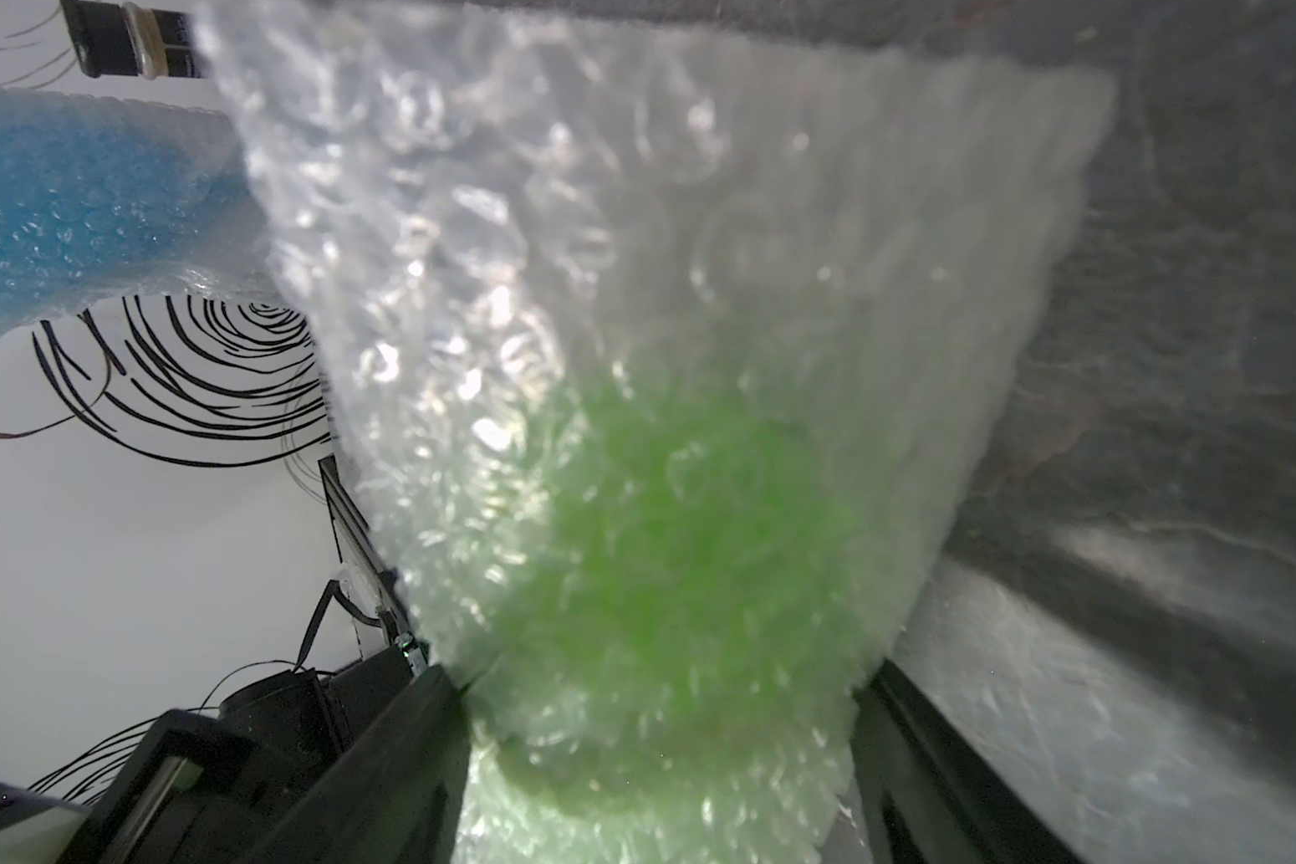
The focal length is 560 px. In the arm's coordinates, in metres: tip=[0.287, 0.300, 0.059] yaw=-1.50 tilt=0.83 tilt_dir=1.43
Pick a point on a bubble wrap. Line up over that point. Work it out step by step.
Bubble wrap: pixel (49, 200)
Spot straight below the gripper: (834, 550)
Gap right in the image ≈ -0.297 m
Gap up in the image ≈ 0.067 m
Image right, in the arm's axes = (cos(yaw), sin(yaw)) = (cos(-1.50), sin(-1.50)) = (0.071, -0.997)
Image up, in the arm's axes = (-sin(yaw), cos(yaw)) = (0.997, 0.071)
Move = gap right · image right + gap up · image up = -0.297 · (0.071, -0.997) + 0.067 · (0.997, 0.071) = (0.046, 0.301) m
Goal = tip + move = (0.287, 0.300) + (0.046, 0.301) = (0.333, 0.601) m
Distance to move = √(0.046² + 0.301²) = 0.304 m
Lined up already (within 0.02 m)? 0.304 ≥ 0.02, so no
